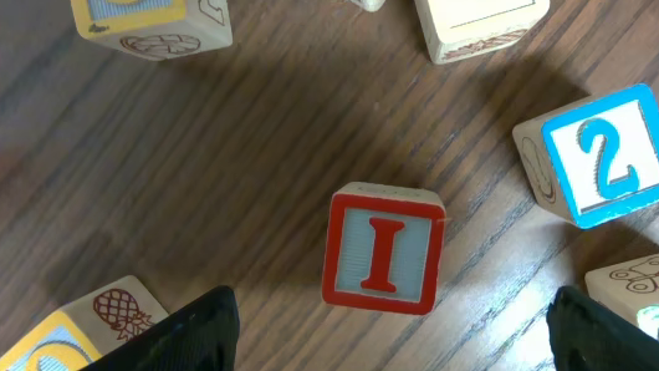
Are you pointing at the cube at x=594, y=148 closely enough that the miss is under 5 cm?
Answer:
no
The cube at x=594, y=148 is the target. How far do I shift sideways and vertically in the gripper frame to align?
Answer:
right by 5.3 cm, then up by 3.1 cm
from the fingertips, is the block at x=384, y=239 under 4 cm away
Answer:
yes
